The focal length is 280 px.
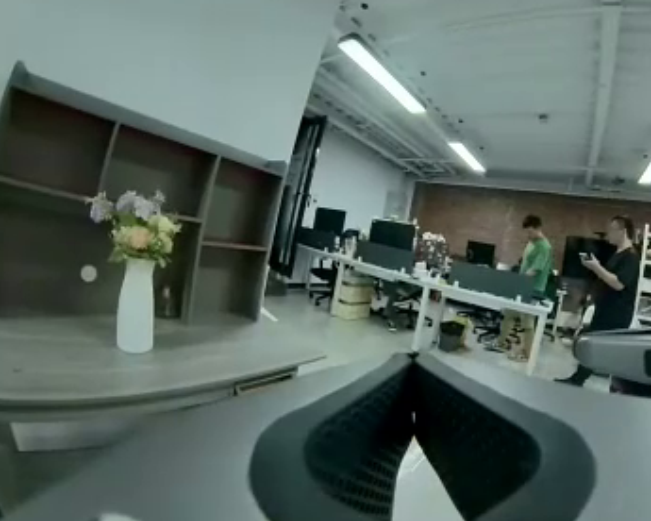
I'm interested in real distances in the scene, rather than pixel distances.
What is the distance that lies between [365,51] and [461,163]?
334.0 centimetres

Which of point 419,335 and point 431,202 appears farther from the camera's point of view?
point 431,202

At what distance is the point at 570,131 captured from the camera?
95.65 inches

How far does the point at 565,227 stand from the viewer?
12.060ft

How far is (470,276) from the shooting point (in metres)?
2.414

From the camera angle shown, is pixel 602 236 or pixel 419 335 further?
pixel 602 236

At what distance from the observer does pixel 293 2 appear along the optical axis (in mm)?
950

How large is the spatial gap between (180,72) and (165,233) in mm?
549

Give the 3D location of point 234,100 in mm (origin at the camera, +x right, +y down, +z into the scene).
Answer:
(-357, -561, 962)

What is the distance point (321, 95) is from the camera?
3646 mm

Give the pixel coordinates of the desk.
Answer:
[93, 367]

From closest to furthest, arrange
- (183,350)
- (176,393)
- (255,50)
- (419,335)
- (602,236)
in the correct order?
(176,393)
(183,350)
(255,50)
(419,335)
(602,236)

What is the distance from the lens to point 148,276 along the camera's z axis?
70.4cm

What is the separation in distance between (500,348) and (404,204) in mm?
3240

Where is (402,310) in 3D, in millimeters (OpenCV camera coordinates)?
(1008, 694, 3749)

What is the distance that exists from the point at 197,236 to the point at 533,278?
7.850 ft

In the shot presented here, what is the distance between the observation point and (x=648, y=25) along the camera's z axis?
0.679 meters

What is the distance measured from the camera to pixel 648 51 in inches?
33.85
